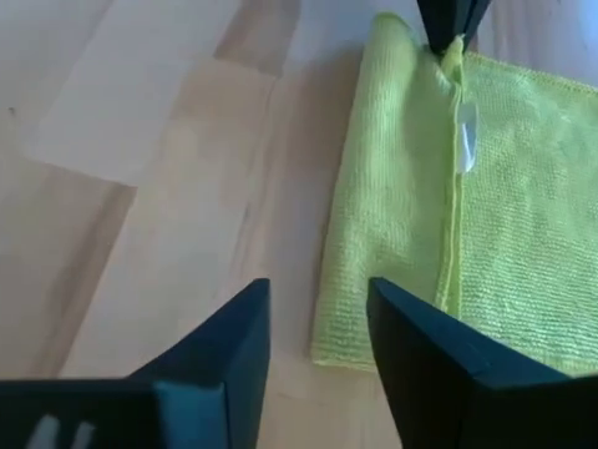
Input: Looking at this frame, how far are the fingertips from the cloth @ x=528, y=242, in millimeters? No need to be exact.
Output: Roughly 110 millimetres.
